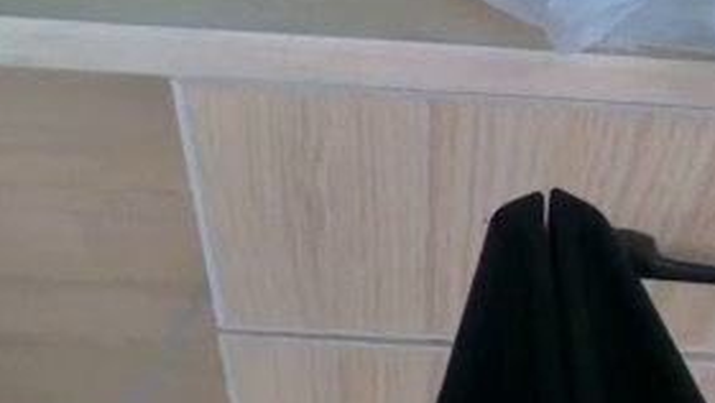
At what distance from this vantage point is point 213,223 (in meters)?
0.320

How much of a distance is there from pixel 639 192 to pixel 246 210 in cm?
14.4

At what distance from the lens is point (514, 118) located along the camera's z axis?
0.278m

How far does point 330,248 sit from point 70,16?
118 millimetres

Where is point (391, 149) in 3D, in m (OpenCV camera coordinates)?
(0.014, -0.017, 0.291)

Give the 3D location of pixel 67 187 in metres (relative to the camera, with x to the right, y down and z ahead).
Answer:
(-0.302, -0.012, 0.950)

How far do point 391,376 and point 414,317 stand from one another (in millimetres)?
40

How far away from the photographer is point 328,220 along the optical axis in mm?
313

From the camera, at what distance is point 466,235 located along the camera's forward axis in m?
0.313

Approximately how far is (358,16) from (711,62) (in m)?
0.117

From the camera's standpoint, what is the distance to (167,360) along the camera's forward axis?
43.86 inches

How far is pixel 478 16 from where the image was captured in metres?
0.283

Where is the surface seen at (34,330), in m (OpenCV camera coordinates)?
(-0.398, 0.167, 1.111)

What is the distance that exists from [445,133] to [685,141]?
0.084m

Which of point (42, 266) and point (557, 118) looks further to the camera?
point (42, 266)

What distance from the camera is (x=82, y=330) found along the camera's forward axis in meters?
1.100

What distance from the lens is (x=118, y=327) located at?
1.097 metres

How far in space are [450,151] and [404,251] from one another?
4.9cm

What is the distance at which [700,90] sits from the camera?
10.20 inches
